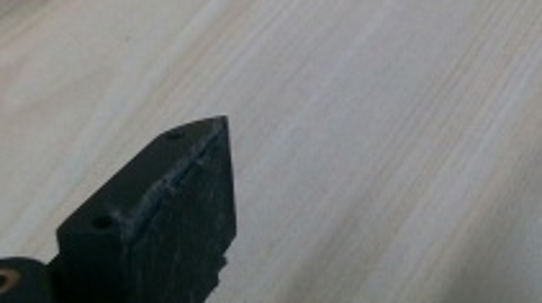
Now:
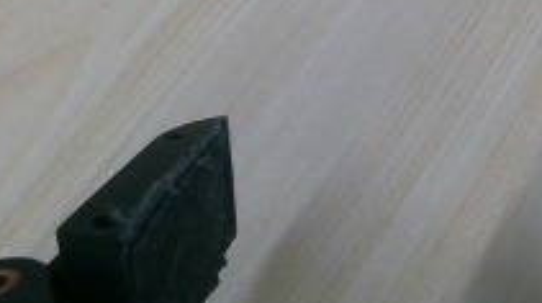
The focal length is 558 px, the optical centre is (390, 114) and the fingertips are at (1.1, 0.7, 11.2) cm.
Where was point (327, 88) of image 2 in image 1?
[331, 121]
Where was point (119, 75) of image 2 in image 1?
[138, 105]
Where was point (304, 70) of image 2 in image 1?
[310, 104]
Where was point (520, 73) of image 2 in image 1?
[511, 109]
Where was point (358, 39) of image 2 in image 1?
[361, 75]
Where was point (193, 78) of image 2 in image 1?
[206, 109]
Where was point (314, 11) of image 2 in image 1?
[320, 48]
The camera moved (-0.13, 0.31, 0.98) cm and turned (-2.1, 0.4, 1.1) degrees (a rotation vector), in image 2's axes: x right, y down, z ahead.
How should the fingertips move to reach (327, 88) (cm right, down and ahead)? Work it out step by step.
Match in image 1: (331, 121)
Lens distortion: small
Without the rotation = (331, 121) rotated by (2.1, -0.4, -1.1) degrees = (327, 102)
Disparity in y = 102 − 88 = 14 px
Pixels from centre = 102 − 114 = -12 px
Depth = (focal length × move down − pixels from centre × move ahead) ÷ disparity = (558 × 0.31 − (-12) × 0.98) ÷ 14 = (172.98 − (-11.76)) ÷ 14 = 184.74 ÷ 14 = 13.2 cm
Right of the camera = (x − centre x) × depth ÷ focal length = (327 − 390) × 13.2 ÷ 558 = -1.5 cm
Down from the camera = (y − centre y) × depth ÷ focal length = (88 − 114) × 13.2 ÷ 558 = -0.6 cm
From the fingertips = (right, down, depth) − fingertips = (-1.5, -0.6, 13.2) − (1.1, 0.7, 11.2) = (-2.6, -1.3, 2.0) cm
Between the fingers? no
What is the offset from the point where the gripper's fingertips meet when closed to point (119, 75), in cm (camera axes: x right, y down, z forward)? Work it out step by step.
Match in image 1: (138, 105)
Lens distortion: small
Without the rotation = (138, 105) rotated by (2.1, -0.4, -1.1) degrees = (133, 89)
Disparity in x = 133 − 119 = 14 px
Pixels from centre = 133 − 390 = -257 px
Depth = (focal length × move right − pixels from centre × move ahead) ÷ disparity = (558 × (-0.13) − (-257) × 0.98) ÷ 14 = (-72.54 − (-251.86)) ÷ 14 = 179.32 ÷ 14 = 12.8 cm
Right of the camera = (x − centre x) × depth ÷ focal length = (119 − 390) × 12.8 ÷ 558 = -6.2 cm
Down from the camera = (y − centre y) × depth ÷ focal length = (75 − 114) × 12.8 ÷ 558 = -0.9 cm
From the fingertips = (right, down, depth) − fingertips = (-6.2, -0.9, 12.8) − (1.1, 0.7, 11.2) = (-7.3, -1.6, 1.6) cm
Between the fingers? no
